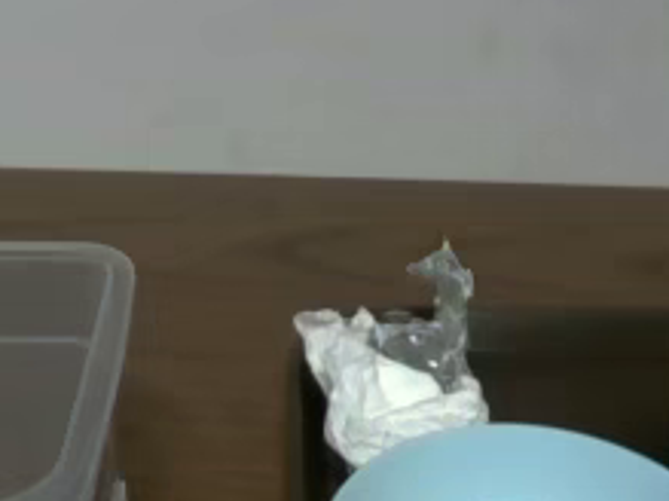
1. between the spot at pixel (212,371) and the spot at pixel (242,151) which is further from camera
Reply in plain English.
Comparing the spot at pixel (212,371) with the spot at pixel (242,151), the object at greater depth is the spot at pixel (242,151).
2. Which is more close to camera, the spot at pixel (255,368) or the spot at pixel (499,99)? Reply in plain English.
Of the spot at pixel (499,99) and the spot at pixel (255,368), the one nearer the lens is the spot at pixel (255,368).
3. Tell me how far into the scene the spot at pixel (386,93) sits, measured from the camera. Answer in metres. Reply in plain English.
Seen from the camera, the spot at pixel (386,93) lies at a depth of 0.600 metres.
